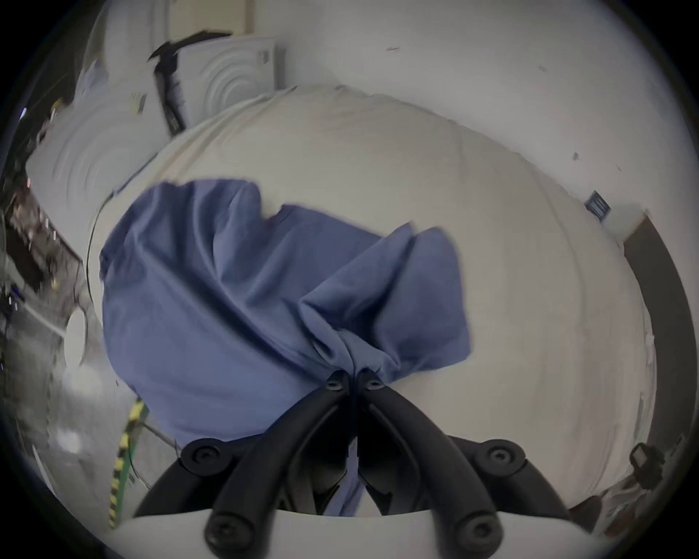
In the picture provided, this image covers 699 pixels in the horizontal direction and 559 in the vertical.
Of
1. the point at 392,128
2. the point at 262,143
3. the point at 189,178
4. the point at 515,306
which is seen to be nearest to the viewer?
the point at 515,306

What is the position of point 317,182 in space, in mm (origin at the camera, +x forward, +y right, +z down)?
(283, -48, -145)

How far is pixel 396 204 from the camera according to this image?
0.278 meters

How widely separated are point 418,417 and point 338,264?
0.165 metres

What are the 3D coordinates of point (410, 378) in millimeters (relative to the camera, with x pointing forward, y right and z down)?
(169, 55, 89)

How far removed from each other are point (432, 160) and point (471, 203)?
0.144 meters

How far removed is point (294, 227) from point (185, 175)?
28.7 cm

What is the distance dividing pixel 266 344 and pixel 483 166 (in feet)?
2.114

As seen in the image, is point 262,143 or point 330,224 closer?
point 330,224

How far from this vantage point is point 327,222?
0.237 metres

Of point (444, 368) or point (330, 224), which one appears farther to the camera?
point (330, 224)

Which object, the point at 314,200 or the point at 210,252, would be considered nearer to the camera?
the point at 210,252

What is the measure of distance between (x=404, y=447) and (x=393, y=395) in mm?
30

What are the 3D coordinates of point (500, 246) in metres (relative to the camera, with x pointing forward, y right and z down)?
(0.270, 0.238, -0.054)

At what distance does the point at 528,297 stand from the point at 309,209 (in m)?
0.331

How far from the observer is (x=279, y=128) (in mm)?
381

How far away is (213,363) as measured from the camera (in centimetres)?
15.7

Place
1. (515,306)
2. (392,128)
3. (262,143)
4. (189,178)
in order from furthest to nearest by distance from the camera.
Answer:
1. (392,128)
2. (262,143)
3. (189,178)
4. (515,306)

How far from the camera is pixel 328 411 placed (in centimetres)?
7.0

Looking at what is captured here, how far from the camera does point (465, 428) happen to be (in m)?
0.145

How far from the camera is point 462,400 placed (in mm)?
160

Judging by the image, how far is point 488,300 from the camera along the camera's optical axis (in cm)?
21.7

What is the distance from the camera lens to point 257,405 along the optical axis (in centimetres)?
14.6
